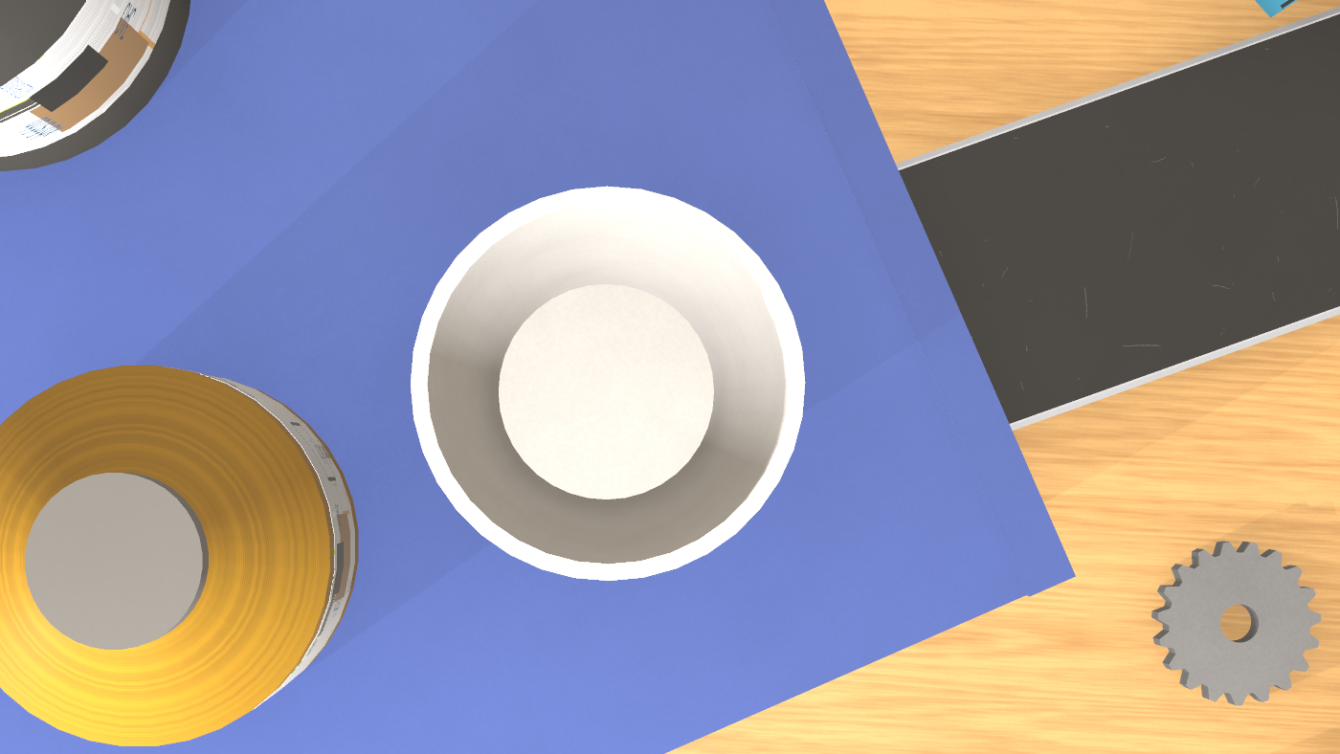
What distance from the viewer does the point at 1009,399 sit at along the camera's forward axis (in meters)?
1.219

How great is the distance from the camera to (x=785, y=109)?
0.934 m

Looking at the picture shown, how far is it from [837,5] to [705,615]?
33.3 centimetres

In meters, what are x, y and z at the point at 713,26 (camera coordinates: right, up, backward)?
(0.009, 0.071, -0.934)

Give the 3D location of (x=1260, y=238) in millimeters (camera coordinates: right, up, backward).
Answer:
(155, 36, -1221)

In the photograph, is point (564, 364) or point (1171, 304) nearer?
point (564, 364)

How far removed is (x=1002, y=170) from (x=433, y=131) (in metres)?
0.318

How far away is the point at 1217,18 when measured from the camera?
123.0cm

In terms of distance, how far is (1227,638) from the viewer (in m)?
1.213

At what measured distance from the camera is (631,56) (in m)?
0.934

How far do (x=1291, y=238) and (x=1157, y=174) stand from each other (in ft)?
0.128

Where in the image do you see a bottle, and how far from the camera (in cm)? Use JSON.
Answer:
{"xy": [165, 553], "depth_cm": 78.5}

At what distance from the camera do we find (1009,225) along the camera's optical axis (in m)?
1.220

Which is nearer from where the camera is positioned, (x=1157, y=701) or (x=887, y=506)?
(x=887, y=506)

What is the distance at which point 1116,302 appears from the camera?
1.220 m

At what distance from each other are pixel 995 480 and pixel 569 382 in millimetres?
88

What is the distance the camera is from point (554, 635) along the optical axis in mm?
932
